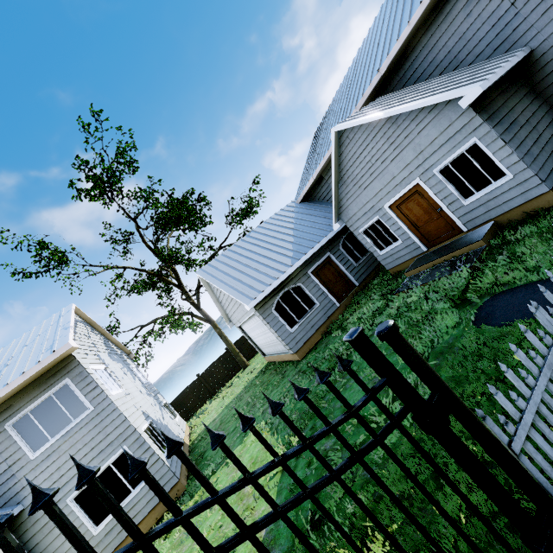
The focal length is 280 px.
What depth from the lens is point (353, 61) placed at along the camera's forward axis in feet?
49.8

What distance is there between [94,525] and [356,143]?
1479cm

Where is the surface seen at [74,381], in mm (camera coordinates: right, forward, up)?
(-6864, 9406, -3571)

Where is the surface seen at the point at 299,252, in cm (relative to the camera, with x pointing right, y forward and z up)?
(111, 1338, 115)

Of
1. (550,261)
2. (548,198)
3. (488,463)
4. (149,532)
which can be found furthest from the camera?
(548,198)

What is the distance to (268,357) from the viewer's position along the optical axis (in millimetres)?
16516

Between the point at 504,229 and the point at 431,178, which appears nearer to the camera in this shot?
the point at 504,229

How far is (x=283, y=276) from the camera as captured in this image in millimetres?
12469

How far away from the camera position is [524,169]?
21.9 ft

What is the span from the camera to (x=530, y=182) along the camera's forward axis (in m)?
6.75

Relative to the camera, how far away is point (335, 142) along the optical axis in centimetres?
971

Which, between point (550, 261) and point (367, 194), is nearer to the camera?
point (550, 261)

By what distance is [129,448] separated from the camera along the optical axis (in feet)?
30.5

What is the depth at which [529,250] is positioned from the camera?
6117 millimetres

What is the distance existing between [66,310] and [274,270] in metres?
10.4

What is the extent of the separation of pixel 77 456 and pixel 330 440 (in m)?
8.47

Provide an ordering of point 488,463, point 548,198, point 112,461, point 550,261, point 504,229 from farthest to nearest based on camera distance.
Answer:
point 112,461
point 504,229
point 548,198
point 550,261
point 488,463

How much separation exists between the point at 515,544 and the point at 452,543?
24.0 inches

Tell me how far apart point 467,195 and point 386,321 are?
773 cm

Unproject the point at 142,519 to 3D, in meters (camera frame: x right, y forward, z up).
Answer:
(-4.30, 8.85, -7.79)

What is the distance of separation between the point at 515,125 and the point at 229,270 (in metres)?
11.5

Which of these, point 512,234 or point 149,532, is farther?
point 512,234

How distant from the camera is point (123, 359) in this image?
16.5 meters
